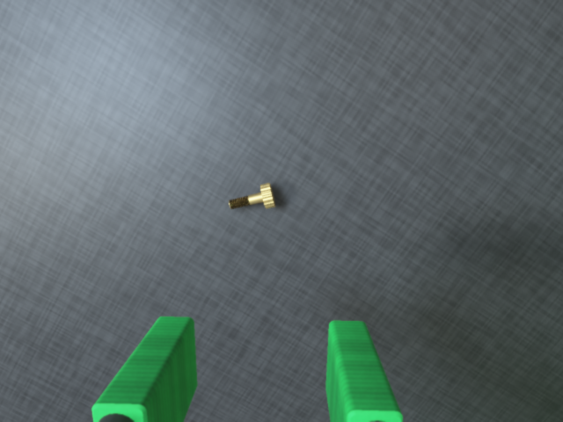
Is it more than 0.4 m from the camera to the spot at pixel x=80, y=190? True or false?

False.

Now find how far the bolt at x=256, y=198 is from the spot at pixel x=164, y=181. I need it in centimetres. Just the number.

5.7

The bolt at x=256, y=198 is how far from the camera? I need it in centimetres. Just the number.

18.4

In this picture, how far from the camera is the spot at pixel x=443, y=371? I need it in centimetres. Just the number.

21.4

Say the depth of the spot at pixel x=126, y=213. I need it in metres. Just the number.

0.197

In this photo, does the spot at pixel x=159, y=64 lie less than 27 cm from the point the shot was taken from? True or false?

True.

